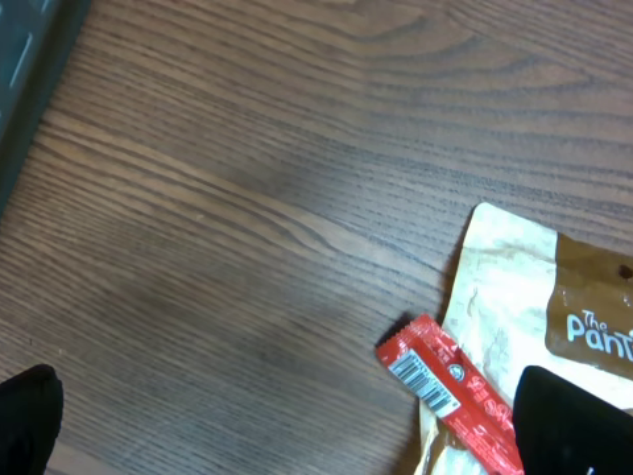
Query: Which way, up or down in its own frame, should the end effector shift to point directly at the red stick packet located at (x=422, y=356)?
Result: In the end effector's frame, pointing straight at the red stick packet located at (x=422, y=356) requires the gripper to move down.
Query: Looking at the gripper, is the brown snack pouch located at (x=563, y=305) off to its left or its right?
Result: It's right for the brown snack pouch located at (x=563, y=305).
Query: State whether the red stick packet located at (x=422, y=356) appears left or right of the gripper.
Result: Right.
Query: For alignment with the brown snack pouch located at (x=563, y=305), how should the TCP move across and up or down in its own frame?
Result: The in-plane displacement from the gripper axis to the brown snack pouch located at (x=563, y=305) amounts to 13.3 cm to the right and 4.4 cm down.
